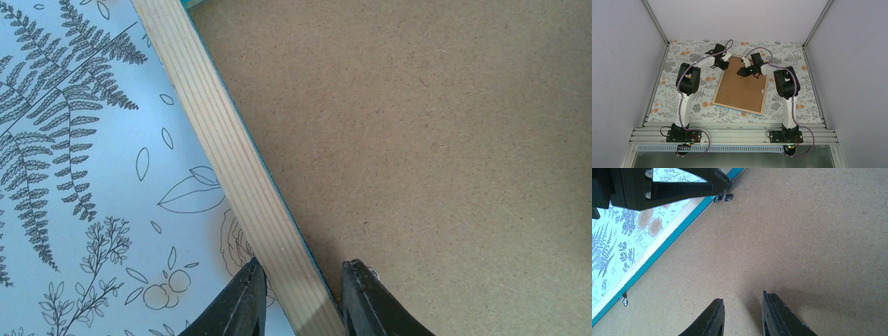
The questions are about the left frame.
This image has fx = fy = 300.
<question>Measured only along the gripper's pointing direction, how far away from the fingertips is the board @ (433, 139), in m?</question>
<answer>0.031 m.</answer>
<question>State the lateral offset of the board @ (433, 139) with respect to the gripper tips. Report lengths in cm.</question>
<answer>4.7 cm to the right.</answer>
